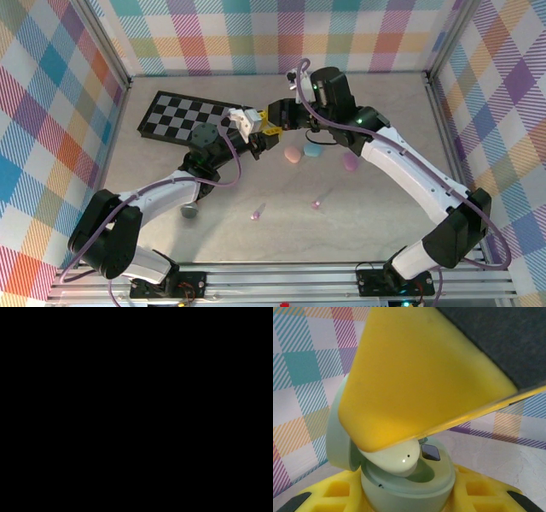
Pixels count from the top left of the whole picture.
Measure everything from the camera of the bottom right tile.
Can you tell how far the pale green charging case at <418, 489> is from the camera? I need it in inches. 2.2 in.
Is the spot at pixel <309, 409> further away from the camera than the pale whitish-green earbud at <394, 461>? Yes.
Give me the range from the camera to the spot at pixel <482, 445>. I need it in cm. 58.8 cm.
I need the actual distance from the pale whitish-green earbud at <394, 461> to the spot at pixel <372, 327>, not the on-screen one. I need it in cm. 4.2 cm.
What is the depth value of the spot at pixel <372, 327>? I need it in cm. 3.1 cm.
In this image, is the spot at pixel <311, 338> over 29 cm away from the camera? Yes.
